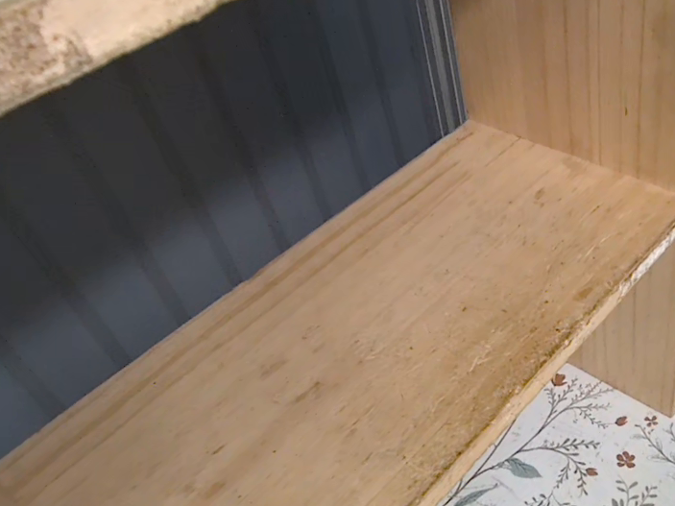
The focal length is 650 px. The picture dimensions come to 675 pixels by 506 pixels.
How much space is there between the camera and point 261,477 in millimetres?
323

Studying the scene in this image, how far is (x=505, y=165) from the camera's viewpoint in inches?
18.15

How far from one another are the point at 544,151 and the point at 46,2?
370mm

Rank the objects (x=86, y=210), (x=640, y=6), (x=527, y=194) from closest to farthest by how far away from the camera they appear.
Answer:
(x=640, y=6)
(x=527, y=194)
(x=86, y=210)

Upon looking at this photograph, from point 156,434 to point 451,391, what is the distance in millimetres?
153

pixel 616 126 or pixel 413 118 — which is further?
pixel 413 118

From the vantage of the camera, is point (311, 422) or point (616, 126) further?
point (616, 126)

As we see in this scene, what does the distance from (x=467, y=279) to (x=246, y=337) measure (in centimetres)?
13.0

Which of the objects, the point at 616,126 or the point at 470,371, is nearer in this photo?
the point at 470,371

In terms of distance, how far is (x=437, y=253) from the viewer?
412 millimetres

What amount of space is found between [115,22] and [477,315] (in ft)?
0.810

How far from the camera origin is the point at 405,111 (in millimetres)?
737

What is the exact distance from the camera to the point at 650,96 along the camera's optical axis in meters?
0.373

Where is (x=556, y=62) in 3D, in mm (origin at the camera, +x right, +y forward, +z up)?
(142, 422, 115)

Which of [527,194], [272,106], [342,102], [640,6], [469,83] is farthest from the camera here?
[342,102]

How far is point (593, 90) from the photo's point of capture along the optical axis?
1.336 feet

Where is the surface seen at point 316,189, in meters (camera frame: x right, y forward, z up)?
(-0.013, 0.683, 0.054)

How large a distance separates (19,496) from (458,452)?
216mm

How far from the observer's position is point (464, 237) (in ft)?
1.362

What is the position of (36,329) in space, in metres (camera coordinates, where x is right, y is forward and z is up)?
(-0.202, 0.542, -0.057)

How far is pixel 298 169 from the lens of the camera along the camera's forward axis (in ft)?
2.171

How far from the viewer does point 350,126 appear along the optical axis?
2.265 ft

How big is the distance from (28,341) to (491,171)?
13.65 inches
